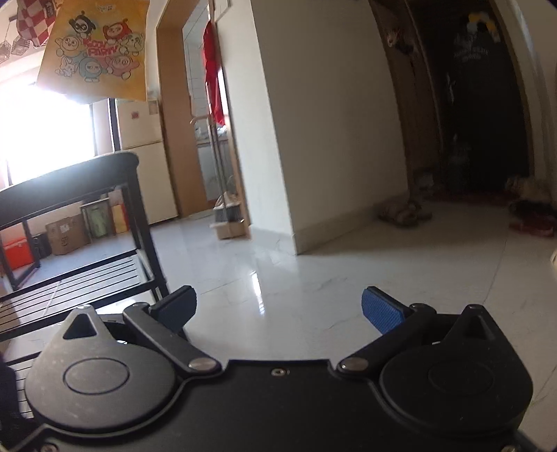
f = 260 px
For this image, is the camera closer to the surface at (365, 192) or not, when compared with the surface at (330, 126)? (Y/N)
N.
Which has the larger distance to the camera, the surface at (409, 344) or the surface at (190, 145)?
The surface at (190, 145).
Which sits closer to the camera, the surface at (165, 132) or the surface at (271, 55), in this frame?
The surface at (271, 55).
